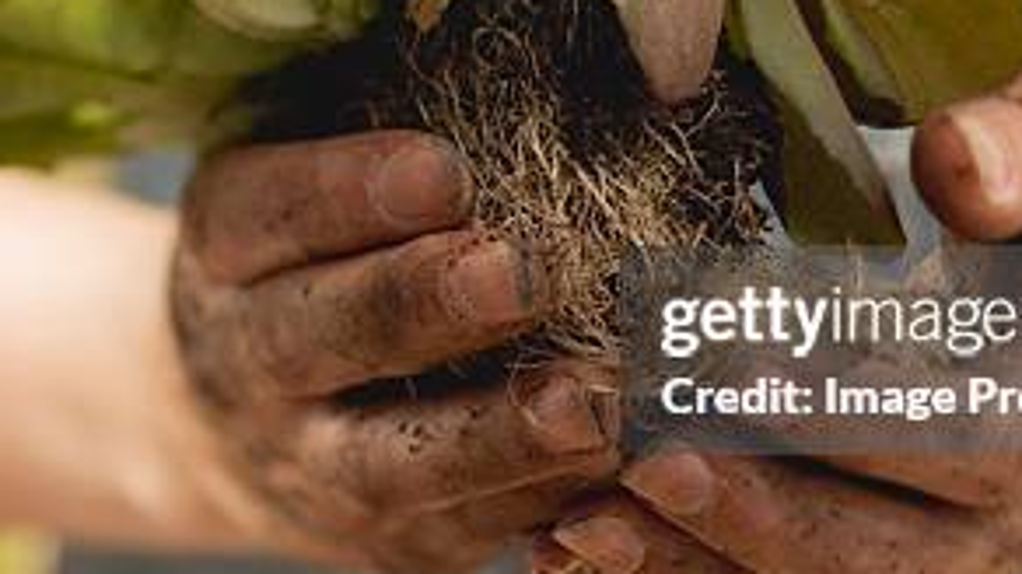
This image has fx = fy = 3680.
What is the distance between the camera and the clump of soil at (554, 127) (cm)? approx. 62.3 cm
